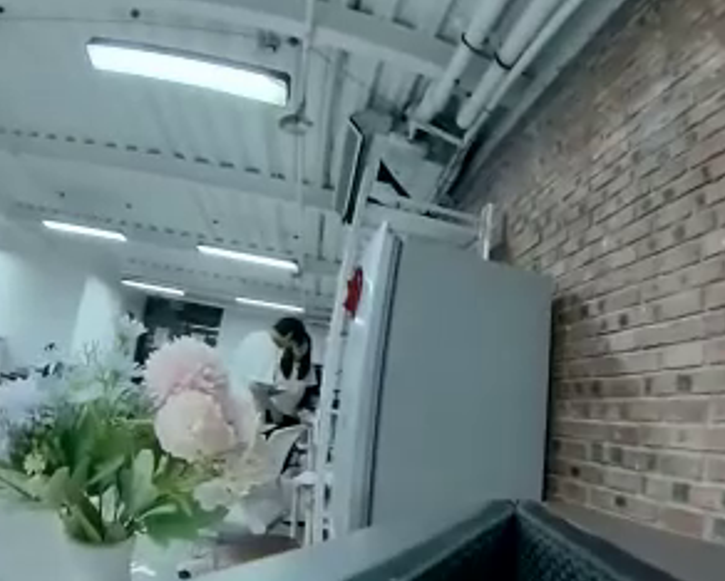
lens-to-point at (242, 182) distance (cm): 355.4
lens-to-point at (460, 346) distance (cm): 94.8
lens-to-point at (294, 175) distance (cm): 347.7
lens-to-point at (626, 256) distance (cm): 80.2
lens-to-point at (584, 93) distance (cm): 113.6
